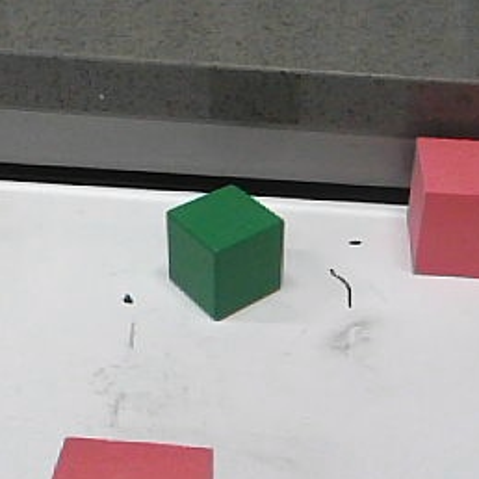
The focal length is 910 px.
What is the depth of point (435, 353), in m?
0.483
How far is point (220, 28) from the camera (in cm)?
59.9
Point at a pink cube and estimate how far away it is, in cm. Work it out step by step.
Pixel: (470, 190)
Edges: (465, 275), (473, 141)
Size in the image = sqrt((473 - 465)**2 + (275 - 141)**2) = 134 px
Physical size ~ 8.0 cm
Distance = focal length * physical size / size in the image = 910 * 8.0 / 134 = 54.3 cm
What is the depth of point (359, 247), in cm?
55.8
